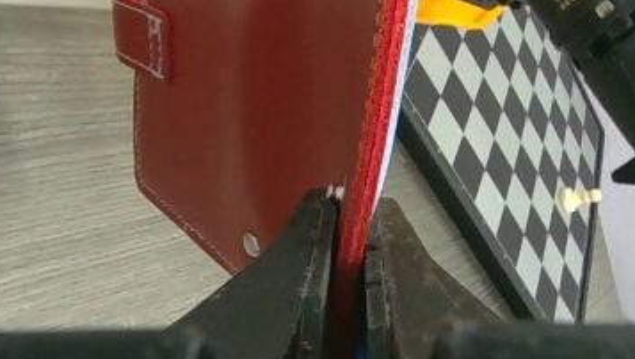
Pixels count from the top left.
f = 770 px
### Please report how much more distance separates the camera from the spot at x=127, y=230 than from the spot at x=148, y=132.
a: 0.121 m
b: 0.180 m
a

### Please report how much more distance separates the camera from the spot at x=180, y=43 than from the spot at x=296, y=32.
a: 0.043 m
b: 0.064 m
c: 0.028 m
a

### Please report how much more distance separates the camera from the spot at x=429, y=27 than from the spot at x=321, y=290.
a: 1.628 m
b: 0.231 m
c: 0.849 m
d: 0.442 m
d

